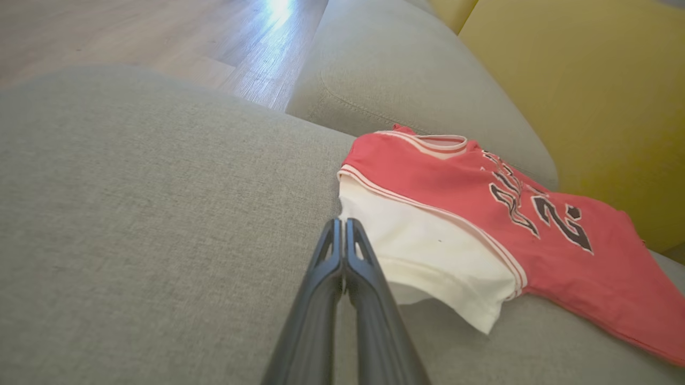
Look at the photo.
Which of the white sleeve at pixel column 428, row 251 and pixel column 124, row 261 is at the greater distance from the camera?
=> the white sleeve at pixel column 428, row 251
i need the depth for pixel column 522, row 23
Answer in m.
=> 0.826 m
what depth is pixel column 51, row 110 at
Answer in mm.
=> 177 mm
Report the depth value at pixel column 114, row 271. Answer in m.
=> 0.123 m
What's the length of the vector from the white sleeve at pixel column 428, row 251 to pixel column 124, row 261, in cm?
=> 16.4 cm
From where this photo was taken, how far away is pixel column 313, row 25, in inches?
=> 64.7 in
